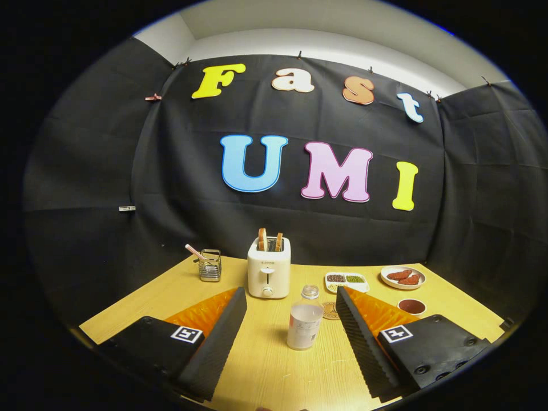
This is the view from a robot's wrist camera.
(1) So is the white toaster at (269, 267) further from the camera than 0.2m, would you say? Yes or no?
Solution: yes
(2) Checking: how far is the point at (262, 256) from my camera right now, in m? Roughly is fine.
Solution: Roughly 0.47m.
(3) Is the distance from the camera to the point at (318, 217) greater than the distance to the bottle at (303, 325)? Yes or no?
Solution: yes
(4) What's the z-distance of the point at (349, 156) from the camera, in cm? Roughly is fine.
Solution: Its depth is about 84cm.
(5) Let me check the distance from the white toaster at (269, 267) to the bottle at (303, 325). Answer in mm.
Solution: That's roughly 228mm.
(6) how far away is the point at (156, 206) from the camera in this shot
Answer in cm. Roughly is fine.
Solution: 85cm.
